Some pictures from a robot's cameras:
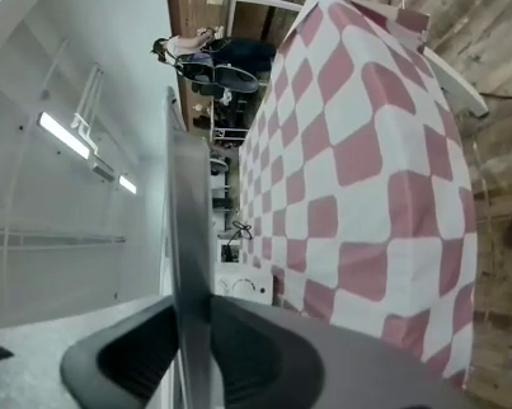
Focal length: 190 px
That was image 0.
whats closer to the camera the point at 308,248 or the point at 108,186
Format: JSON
{"value": "point at 308,248"}
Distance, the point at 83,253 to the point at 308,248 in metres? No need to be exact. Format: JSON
{"value_m": 4.69}
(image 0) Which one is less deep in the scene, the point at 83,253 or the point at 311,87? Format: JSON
{"value": "point at 311,87"}
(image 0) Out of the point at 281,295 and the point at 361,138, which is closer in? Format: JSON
{"value": "point at 361,138"}
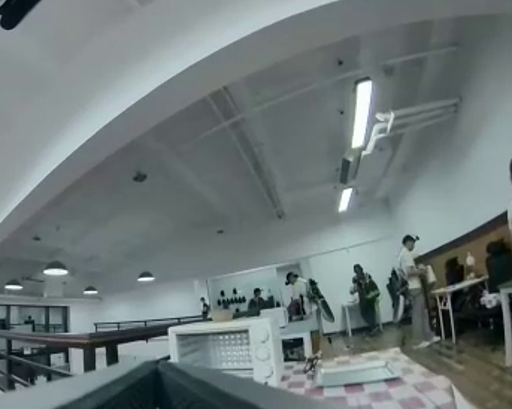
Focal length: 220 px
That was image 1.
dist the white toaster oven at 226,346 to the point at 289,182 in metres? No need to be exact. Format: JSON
{"value_m": 4.54}
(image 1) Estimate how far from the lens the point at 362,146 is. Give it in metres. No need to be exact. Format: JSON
{"value_m": 3.48}
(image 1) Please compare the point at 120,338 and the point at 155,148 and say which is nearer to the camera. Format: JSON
{"value": "point at 120,338"}
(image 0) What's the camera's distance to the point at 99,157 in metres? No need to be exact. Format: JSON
{"value_m": 2.65}
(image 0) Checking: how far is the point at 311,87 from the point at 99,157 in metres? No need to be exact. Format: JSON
{"value_m": 3.75}
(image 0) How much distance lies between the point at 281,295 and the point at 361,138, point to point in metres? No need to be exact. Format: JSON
{"value_m": 0.37}
